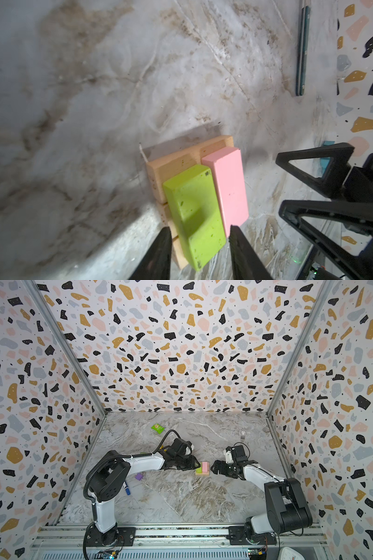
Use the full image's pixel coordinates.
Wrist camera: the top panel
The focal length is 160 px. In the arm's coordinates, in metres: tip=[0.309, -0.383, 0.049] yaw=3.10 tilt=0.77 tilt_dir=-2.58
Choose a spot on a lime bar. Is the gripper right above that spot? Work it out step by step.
Lime bar: pixel (193, 213)
Going straight down, the gripper lands at: (193, 231)
Error right in the picture ≈ 0.001 m
Error up in the picture ≈ 0.012 m
Picture right, in the arm's axes = (cos(yaw), sin(yaw)) = (cos(3.10), sin(3.10)) = (-0.999, 0.042)
Picture up, in the arm's axes = (-sin(yaw), cos(yaw)) = (-0.042, -0.999)
Move = error right × picture right + error up × picture up = 0.001 × (-0.999, 0.042) + 0.012 × (-0.042, -0.999) = (-0.002, -0.012) m
New position = tip + move = (0.309, -0.383) + (-0.002, -0.012) = (0.307, -0.395) m
Length of the move = √((-0.002)² + (-0.012)²) = 0.012 m
Lined up (within 0.02 m)? 0.012 < 0.02, so yes
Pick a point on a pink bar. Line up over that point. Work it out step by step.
Pink bar: pixel (228, 187)
Going straight down, the gripper lands at: (193, 231)
Error right in the picture ≈ 0.032 m
Error up in the picture ≈ 0.021 m
Picture right, in the arm's axes = (cos(yaw), sin(yaw)) = (cos(3.10), sin(3.10)) = (-0.999, 0.042)
Picture up, in the arm's axes = (-sin(yaw), cos(yaw)) = (-0.042, -0.999)
Move = error right × picture right + error up × picture up = 0.032 × (-0.999, 0.042) + 0.021 × (-0.042, -0.999) = (-0.033, -0.020) m
New position = tip + move = (0.309, -0.383) + (-0.033, -0.020) = (0.276, -0.403) m
Length of the move = √((-0.033)² + (-0.020)²) = 0.039 m
Already lined up (within 0.02 m)? 0.039 ≥ 0.02, so no
